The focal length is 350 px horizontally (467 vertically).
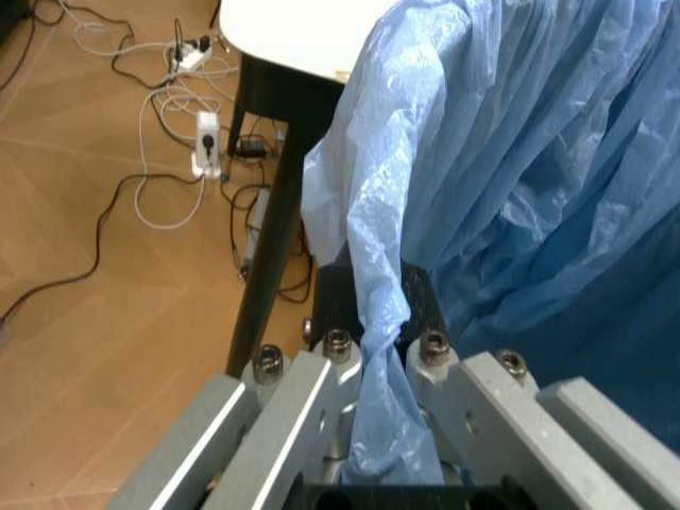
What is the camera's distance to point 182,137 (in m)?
1.264

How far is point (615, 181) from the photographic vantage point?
163 mm

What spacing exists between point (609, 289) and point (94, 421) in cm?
91.7

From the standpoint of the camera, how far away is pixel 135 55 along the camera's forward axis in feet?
4.637

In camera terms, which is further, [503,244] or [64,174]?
[64,174]

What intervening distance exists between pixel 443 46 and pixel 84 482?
2.909 feet

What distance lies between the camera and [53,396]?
2.432 feet

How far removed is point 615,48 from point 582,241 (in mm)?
73

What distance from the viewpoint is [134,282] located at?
0.931m

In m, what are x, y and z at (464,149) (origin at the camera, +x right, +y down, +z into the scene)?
(0.057, -0.036, 0.155)

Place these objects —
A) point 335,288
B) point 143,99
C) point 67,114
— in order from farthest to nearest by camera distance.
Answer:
1. point 143,99
2. point 67,114
3. point 335,288

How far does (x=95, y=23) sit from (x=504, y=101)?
5.952 feet

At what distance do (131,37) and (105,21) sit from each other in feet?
0.391

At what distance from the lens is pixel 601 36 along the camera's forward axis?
13.7 centimetres

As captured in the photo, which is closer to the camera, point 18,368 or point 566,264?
point 566,264

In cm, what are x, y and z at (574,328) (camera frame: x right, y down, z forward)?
(13.9, 3.2, 20.1)

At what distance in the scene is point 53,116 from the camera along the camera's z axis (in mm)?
1119

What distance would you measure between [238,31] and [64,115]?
4.073 ft

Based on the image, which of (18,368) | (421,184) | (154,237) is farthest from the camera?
(154,237)

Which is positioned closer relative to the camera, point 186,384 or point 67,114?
point 186,384

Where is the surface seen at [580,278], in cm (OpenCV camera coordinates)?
(13.1, 0.9, 18.4)

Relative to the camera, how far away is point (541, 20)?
0.134 metres

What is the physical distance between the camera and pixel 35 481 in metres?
0.665
